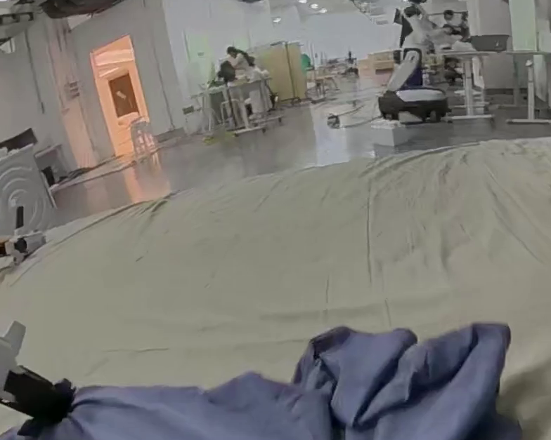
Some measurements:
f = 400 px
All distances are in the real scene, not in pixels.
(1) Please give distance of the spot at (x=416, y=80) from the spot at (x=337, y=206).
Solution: 367 cm
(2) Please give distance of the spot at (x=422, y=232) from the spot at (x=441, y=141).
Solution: 274 cm
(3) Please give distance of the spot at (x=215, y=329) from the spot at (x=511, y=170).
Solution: 68 cm
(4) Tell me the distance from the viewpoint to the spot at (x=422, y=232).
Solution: 59 cm
